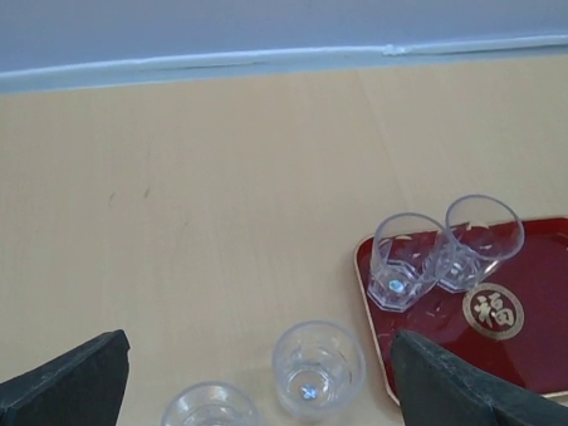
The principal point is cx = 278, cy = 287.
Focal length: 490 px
Q: Vector, fingertips to the gold emblem, camera axes x right, y down, z forward, inches.
A: (7.7, 0.1, 11.2)
